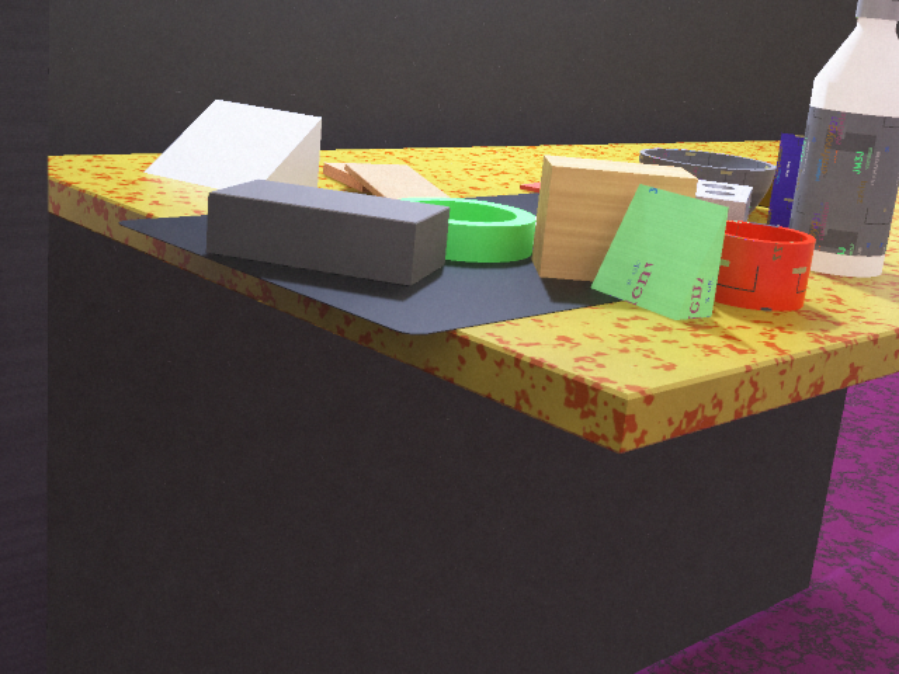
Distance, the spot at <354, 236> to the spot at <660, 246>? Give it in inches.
7.1 in
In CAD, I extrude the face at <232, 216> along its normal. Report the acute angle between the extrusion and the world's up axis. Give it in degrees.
90°
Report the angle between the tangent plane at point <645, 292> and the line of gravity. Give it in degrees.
24°
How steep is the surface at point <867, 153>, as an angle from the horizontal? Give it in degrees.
90°
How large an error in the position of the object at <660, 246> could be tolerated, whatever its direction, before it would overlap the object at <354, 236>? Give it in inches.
3.7 in
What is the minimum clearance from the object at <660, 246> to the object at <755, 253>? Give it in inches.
1.2 in
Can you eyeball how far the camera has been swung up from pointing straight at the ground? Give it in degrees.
74°
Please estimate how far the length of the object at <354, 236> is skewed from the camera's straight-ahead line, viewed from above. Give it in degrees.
75°
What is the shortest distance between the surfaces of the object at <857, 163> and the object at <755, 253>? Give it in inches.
3.6 in
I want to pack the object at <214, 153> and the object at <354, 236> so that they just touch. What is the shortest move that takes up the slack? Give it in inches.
6.1 in
